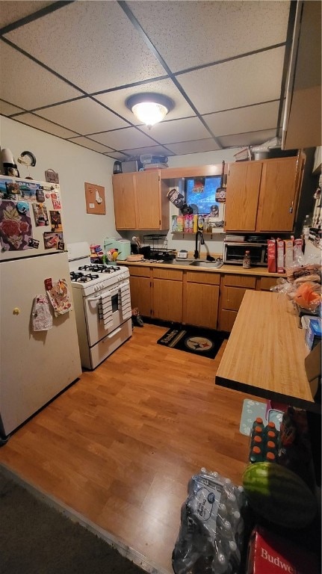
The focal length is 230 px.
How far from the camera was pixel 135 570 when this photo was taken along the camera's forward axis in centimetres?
100

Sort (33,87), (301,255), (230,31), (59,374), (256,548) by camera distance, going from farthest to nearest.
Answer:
(301,255)
(59,374)
(33,87)
(230,31)
(256,548)

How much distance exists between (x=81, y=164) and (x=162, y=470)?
3.22 meters

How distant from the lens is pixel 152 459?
4.82 ft

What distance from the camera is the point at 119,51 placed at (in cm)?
123

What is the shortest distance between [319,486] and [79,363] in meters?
1.90

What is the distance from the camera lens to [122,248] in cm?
333

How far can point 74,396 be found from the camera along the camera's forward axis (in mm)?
1997

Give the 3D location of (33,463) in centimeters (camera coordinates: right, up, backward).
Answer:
(-82, -113, -145)

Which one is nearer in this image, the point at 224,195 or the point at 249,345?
the point at 249,345

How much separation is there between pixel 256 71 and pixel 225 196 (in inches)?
60.2

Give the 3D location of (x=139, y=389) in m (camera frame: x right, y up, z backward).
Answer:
(-0.20, -0.93, -2.07)

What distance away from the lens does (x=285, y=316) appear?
1352mm

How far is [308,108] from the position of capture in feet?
2.49

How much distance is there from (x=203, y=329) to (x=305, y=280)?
1879mm

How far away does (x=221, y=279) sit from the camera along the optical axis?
2.78 meters

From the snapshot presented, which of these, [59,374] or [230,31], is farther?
[59,374]

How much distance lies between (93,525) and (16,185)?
2.00 meters

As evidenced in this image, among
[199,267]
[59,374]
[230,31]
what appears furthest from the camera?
[199,267]

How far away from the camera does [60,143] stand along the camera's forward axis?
256 centimetres

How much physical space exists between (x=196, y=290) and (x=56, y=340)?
174 cm

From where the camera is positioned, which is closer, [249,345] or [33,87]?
[249,345]

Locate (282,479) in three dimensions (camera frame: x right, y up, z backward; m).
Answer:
(0.48, -0.77, -0.90)
